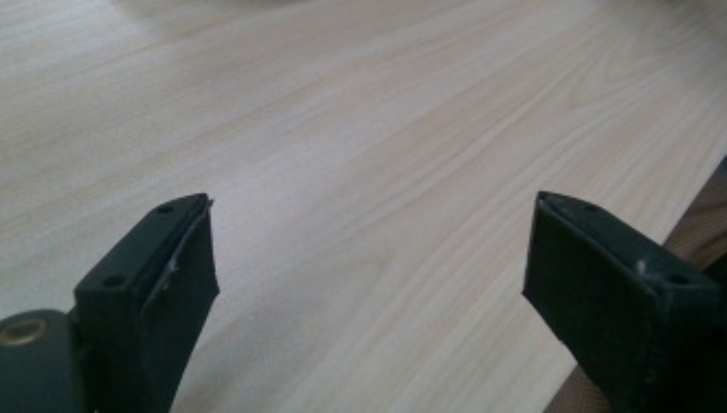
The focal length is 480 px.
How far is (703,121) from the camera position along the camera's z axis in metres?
0.280

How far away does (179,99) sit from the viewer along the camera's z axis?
0.173m

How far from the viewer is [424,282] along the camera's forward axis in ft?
0.562

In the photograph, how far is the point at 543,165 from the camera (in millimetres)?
219

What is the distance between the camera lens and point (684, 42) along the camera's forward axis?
1.052ft

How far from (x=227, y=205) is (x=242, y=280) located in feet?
0.089

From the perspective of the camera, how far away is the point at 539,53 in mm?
262

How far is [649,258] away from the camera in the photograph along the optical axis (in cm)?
7.7

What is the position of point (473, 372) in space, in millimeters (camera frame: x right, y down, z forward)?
(36, 54, 161)

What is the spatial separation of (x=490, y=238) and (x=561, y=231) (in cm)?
10.1

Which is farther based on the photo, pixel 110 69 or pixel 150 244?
pixel 110 69

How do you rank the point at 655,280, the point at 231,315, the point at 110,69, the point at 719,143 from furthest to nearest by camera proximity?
the point at 719,143 > the point at 110,69 > the point at 231,315 > the point at 655,280

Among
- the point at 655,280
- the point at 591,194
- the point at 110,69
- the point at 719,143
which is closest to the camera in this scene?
the point at 655,280

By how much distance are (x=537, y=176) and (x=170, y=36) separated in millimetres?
166

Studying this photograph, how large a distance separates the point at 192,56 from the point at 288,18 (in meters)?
0.051

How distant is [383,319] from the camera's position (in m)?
0.159

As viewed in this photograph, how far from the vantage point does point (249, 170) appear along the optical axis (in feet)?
0.554

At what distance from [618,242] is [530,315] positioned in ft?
0.347

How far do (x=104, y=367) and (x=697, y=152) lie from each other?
294mm

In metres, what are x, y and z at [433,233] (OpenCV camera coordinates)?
(0.026, 0.010, 0.182)

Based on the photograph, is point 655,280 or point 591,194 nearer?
point 655,280

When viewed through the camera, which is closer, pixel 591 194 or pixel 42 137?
pixel 42 137

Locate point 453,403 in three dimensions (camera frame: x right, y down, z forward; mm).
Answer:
(28, 62, 154)
